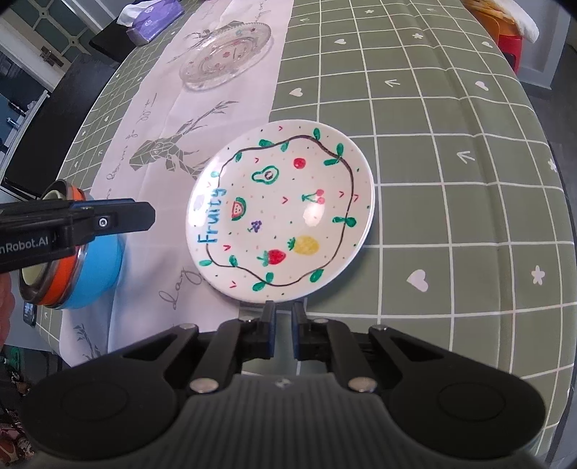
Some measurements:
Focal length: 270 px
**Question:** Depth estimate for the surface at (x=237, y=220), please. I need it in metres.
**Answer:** 0.206

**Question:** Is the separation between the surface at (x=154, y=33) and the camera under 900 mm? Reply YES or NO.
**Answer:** YES

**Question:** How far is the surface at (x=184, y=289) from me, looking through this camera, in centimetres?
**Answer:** 21.8

